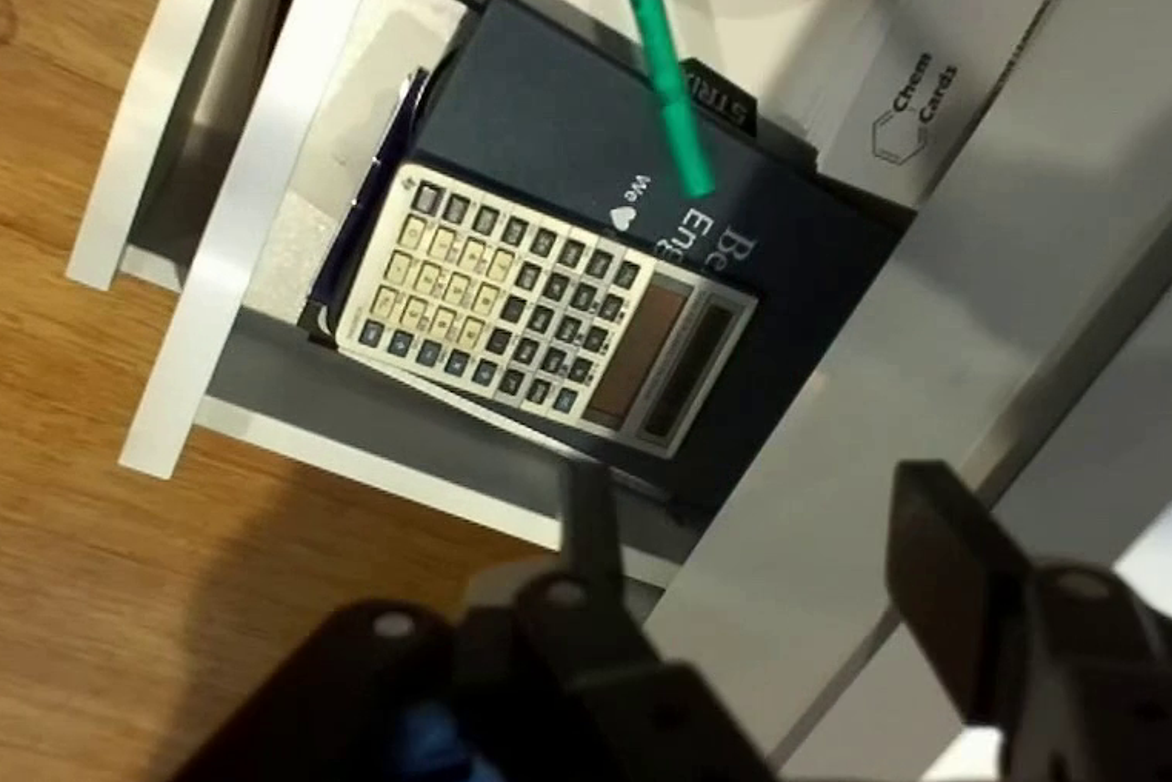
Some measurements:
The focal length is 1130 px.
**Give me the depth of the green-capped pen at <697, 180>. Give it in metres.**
I'd say 0.371 metres.

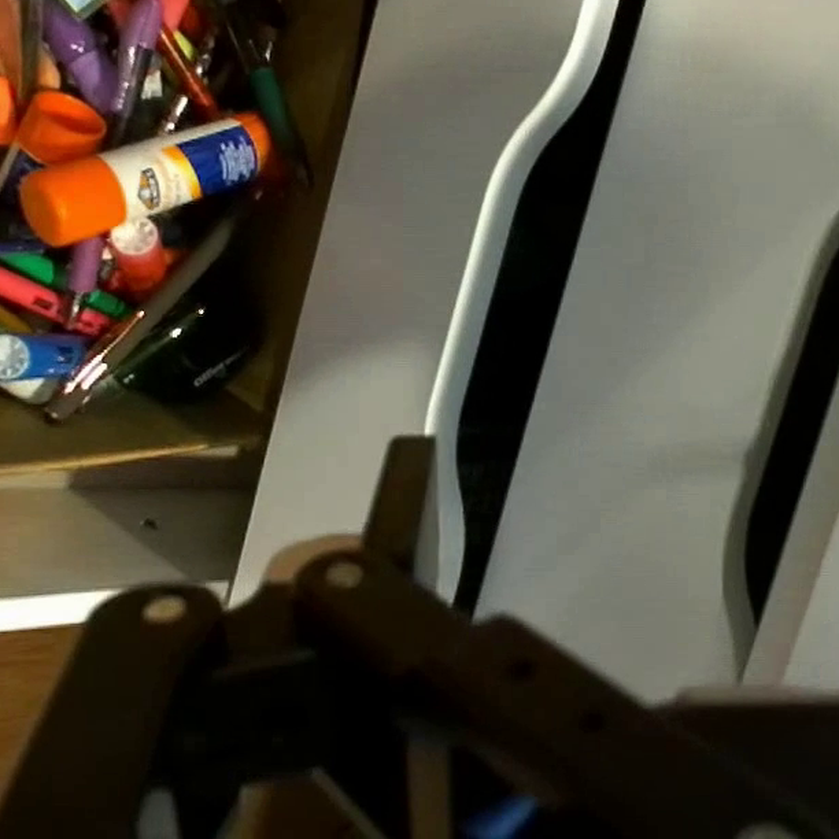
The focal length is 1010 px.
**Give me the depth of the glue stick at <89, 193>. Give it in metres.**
I'd say 0.357 metres.

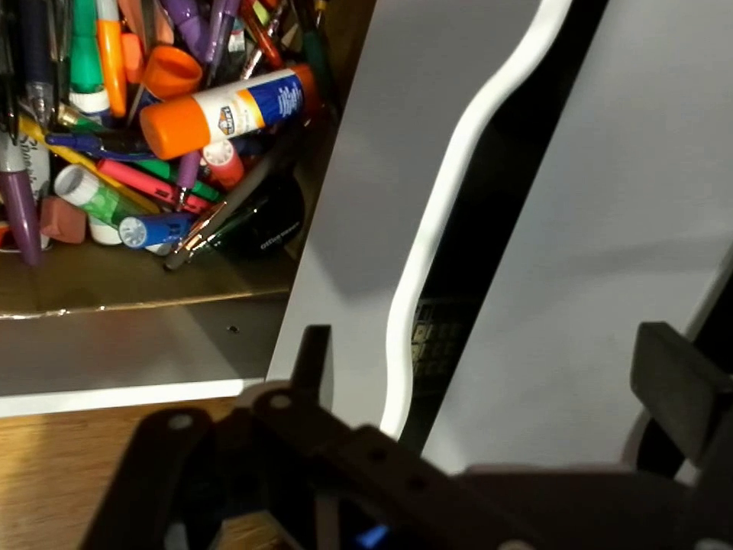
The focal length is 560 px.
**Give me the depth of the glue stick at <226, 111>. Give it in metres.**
I'd say 0.295 metres.

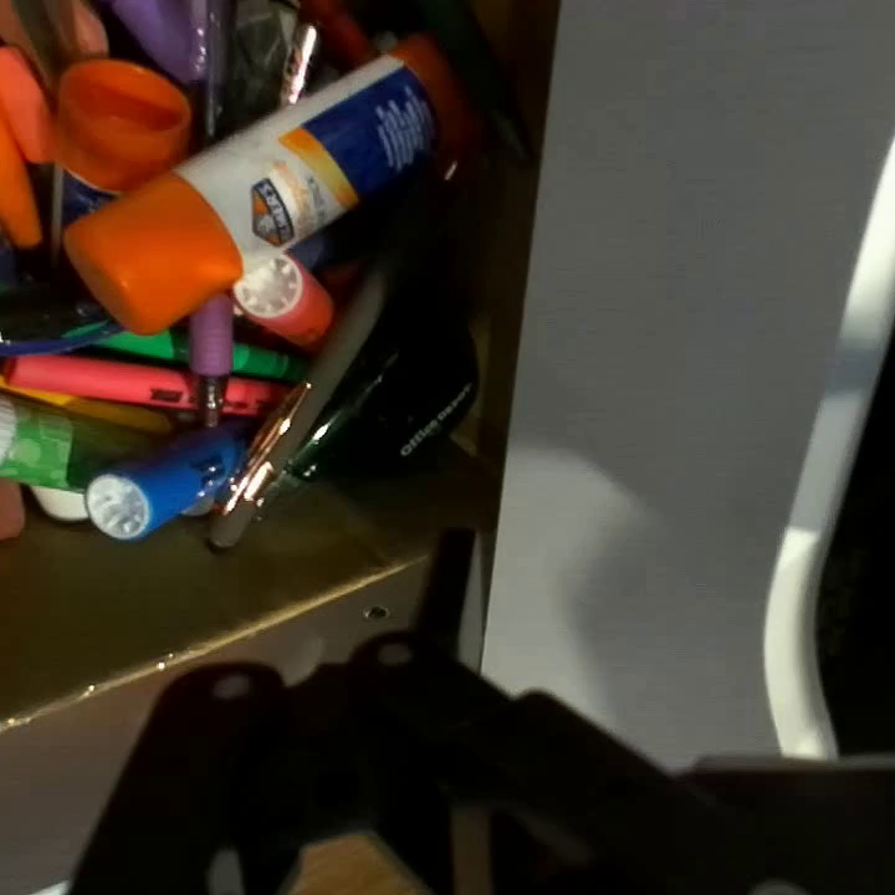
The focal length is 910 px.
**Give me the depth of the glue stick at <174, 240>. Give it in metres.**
I'd say 0.192 metres.

